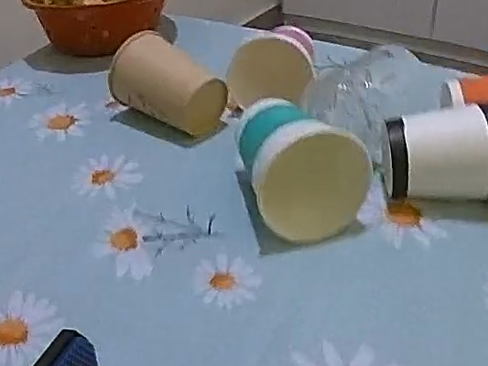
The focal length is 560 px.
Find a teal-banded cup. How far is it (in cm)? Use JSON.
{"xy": [308, 167], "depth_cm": 33.3}
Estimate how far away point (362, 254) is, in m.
0.35
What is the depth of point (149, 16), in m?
0.58
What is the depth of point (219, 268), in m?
0.33
